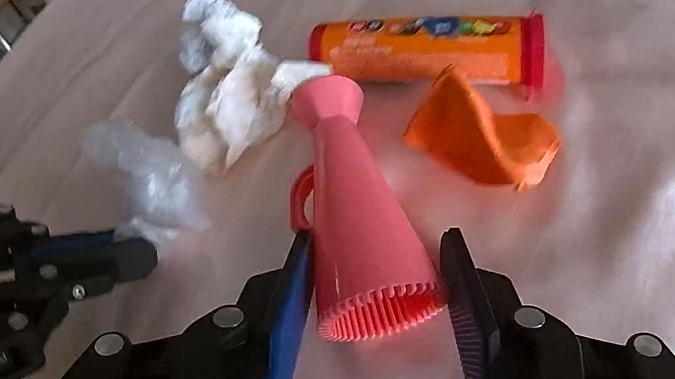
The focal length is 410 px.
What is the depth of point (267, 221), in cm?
14.9
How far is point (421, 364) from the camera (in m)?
0.107
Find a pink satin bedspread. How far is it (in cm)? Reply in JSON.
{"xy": [672, 171], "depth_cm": 11.9}
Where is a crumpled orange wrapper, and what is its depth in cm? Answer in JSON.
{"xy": [484, 138], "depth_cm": 11.8}
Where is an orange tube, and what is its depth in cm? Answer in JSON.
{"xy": [429, 53], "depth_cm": 14.9}
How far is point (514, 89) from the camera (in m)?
0.157
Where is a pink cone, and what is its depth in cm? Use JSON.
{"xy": [363, 209], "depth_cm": 11.0}
